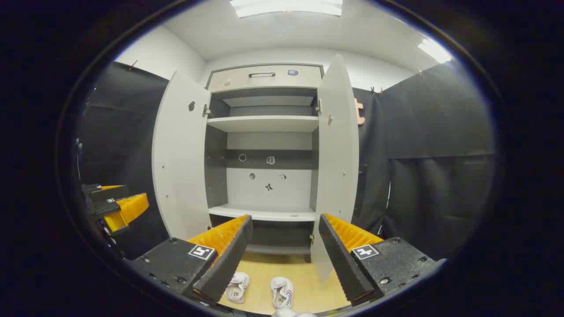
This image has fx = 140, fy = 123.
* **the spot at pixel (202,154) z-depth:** 20 in
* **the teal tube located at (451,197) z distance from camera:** not visible
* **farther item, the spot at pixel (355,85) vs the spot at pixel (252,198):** the spot at pixel (355,85)
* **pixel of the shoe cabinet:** (264,132)
